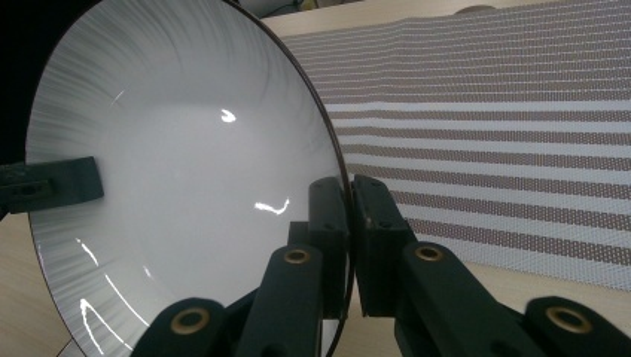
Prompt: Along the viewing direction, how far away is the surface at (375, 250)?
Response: 7.5 cm.

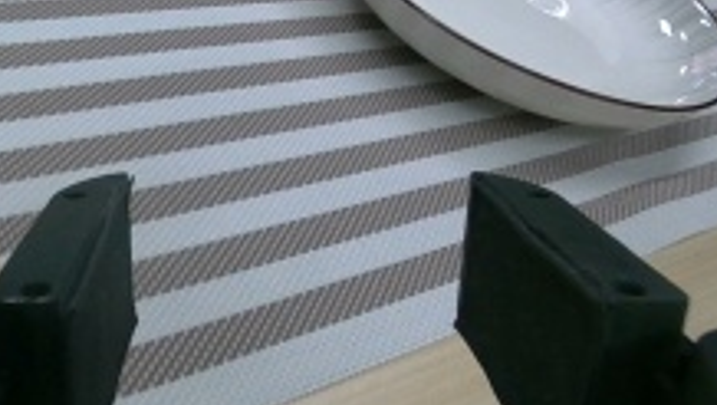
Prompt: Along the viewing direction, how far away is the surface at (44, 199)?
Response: 18.3 cm.

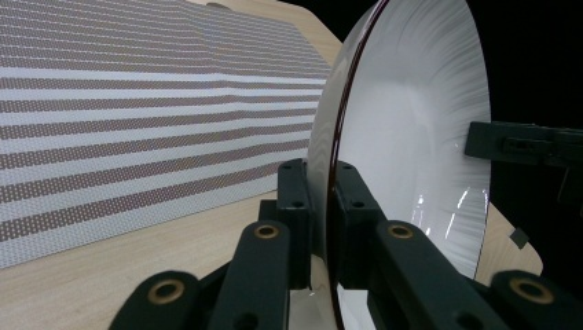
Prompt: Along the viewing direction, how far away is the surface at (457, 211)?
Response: 20.3 cm.

